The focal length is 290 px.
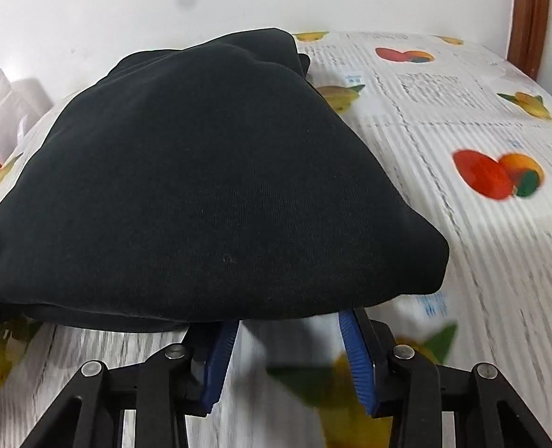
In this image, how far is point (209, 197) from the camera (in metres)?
0.101

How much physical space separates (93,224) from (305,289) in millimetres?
88

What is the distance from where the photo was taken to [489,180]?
0.521 ft

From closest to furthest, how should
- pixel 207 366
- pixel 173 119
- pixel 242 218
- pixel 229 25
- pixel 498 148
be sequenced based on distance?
1. pixel 207 366
2. pixel 242 218
3. pixel 173 119
4. pixel 498 148
5. pixel 229 25

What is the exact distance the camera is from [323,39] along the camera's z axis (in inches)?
14.76

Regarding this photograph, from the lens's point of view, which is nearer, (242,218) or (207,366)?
(207,366)

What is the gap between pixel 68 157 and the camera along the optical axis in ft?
0.439

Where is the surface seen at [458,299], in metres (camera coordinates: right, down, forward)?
(0.087, 0.036, 0.116)

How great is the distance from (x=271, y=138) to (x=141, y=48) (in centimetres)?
49.0

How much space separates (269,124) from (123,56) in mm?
509

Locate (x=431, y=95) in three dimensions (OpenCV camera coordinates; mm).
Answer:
(150, -127, 237)

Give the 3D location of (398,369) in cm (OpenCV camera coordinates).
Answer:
(3.4, 4.1, 6.9)

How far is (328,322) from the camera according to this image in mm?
122

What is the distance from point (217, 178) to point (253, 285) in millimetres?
42

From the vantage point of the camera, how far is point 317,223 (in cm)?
9.2

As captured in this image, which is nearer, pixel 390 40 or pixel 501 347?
pixel 501 347

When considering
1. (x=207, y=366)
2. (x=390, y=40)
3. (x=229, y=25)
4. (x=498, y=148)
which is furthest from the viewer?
(x=229, y=25)

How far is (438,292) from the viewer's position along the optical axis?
0.397ft

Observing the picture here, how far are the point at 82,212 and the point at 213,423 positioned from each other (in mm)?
106

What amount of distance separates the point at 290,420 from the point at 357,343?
4.7cm

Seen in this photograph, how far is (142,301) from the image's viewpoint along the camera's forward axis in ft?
0.289

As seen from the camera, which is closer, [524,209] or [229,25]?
[524,209]

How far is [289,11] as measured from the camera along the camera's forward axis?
383 millimetres
